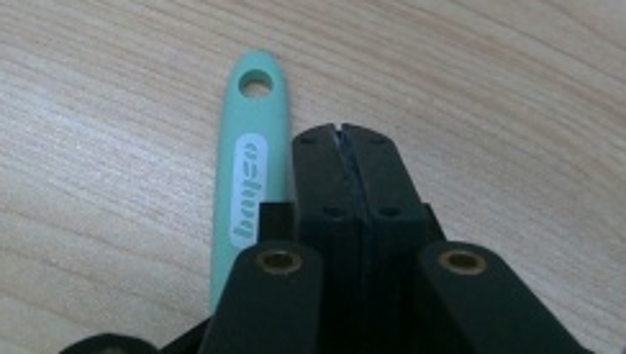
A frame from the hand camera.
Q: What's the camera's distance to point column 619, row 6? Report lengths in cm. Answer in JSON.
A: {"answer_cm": 13.7}
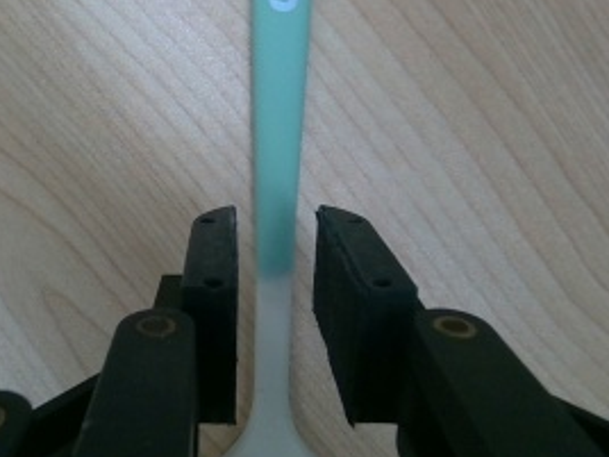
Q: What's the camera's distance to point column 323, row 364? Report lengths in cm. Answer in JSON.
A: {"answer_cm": 13.5}
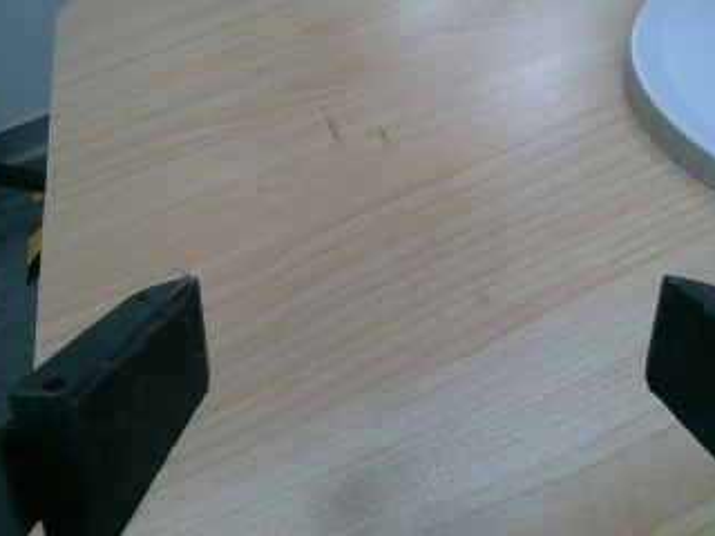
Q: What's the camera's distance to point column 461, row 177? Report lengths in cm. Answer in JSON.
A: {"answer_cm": 20.7}
